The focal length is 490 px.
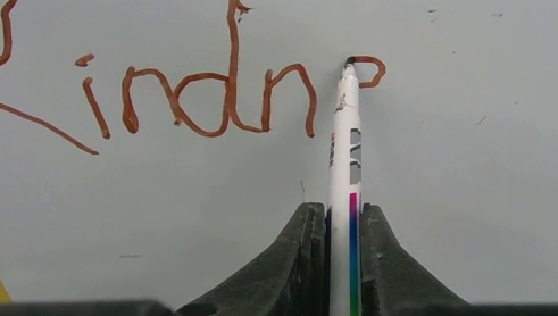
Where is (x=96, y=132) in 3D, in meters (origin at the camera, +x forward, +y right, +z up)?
(0.217, -0.074, 0.011)

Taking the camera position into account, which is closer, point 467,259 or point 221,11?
point 221,11

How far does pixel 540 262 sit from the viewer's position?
0.258 metres

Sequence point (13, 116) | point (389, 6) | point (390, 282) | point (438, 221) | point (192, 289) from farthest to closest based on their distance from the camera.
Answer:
point (192, 289), point (438, 221), point (13, 116), point (389, 6), point (390, 282)

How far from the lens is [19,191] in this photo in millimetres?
236

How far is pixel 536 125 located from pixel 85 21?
0.189 m

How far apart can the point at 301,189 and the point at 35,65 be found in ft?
0.380

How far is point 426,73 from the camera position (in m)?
0.195

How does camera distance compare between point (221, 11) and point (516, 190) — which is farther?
point (516, 190)

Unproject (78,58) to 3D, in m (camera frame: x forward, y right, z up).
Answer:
(0.199, -0.074, 0.037)

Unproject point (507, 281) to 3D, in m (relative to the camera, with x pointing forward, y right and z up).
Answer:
(0.267, 0.131, -0.071)

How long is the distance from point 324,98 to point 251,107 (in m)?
0.030

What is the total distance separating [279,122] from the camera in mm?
211

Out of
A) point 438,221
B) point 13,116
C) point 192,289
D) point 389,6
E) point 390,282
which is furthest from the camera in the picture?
point 192,289

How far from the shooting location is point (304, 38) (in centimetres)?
18.9

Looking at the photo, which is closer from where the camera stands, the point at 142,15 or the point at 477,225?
the point at 142,15

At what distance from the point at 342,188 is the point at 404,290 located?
2.57 inches

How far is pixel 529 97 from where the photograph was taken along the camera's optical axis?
19.8 centimetres

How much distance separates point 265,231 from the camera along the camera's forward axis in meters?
0.243

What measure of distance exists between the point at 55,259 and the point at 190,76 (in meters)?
0.124

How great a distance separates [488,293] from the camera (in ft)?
0.895

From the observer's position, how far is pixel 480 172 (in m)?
0.222

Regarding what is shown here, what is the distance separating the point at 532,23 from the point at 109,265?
0.226 m
